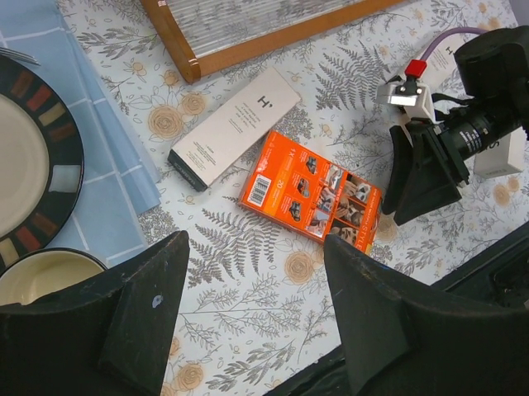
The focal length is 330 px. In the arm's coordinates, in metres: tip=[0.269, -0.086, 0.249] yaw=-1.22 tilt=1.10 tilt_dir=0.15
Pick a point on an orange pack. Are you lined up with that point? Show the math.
Orange pack: pixel (294, 187)
Going straight down, the gripper lands at: (184, 252)
Gap right in the image ≈ 0.123 m
Gap up in the image ≈ 0.077 m
Image right, in the arm's axes = (cos(yaw), sin(yaw)) = (cos(-1.22), sin(-1.22)) = (0.344, -0.939)
Image up, in the arm's axes = (-sin(yaw), cos(yaw)) = (0.939, 0.344)
Move = gap right * image right + gap up * image up = 0.123 * (0.344, -0.939) + 0.077 * (0.939, 0.344) = (0.115, -0.089) m
Target = tip + move = (0.269, -0.086) + (0.115, -0.089) = (0.384, -0.175) m
Distance to move = sqrt(0.115^2 + (-0.089)^2) = 0.145 m
Lined up (within 0.02 m)? 0.145 >= 0.02, so no
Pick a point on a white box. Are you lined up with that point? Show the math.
White box: pixel (228, 132)
Going straight down, the gripper lands at: (184, 252)
Gap right in the image ≈ 0.037 m
Gap up in the image ≈ 0.131 m
Image right, in the arm's axes = (cos(yaw), sin(yaw)) = (cos(-1.22), sin(-1.22)) = (0.344, -0.939)
Image up, in the arm's axes = (-sin(yaw), cos(yaw)) = (0.939, 0.344)
Move = gap right * image right + gap up * image up = 0.037 * (0.344, -0.939) + 0.131 * (0.939, 0.344) = (0.136, 0.010) m
Target = tip + move = (0.269, -0.086) + (0.136, 0.010) = (0.405, -0.076) m
Distance to move = sqrt(0.136^2 + 0.010^2) = 0.136 m
Lined up (within 0.02 m)? 0.136 >= 0.02, so no
